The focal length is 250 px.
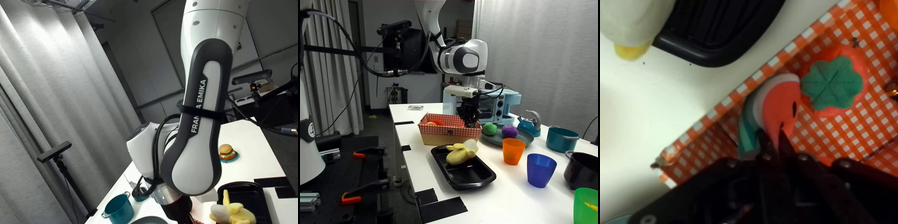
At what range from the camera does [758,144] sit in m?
0.15

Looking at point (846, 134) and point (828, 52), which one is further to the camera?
point (846, 134)

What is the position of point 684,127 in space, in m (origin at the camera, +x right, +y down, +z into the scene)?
(-0.062, 0.016, 0.240)

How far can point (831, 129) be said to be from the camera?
0.25m

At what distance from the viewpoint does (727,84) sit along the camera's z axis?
23.2 cm

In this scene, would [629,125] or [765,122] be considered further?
[629,125]

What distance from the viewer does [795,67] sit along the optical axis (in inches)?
9.01

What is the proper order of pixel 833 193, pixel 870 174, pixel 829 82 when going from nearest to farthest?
pixel 833 193, pixel 870 174, pixel 829 82

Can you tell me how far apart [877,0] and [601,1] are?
20.7cm

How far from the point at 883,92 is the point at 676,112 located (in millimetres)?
190

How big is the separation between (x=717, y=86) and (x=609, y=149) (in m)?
0.12

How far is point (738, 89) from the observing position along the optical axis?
0.13 metres

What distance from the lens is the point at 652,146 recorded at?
242 millimetres

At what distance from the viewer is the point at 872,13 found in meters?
0.22

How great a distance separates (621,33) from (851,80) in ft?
0.51

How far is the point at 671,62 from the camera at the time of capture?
22.2cm

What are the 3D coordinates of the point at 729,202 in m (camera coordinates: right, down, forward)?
(-0.009, 0.044, 0.123)

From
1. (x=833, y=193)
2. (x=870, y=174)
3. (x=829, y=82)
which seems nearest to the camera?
(x=833, y=193)

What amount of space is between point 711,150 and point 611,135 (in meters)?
0.11

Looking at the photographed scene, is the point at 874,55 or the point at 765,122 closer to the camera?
the point at 765,122

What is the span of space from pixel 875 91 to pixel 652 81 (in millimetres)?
203

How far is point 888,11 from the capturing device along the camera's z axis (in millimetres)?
199

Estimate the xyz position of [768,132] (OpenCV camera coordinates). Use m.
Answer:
(0.012, 0.012, 0.158)
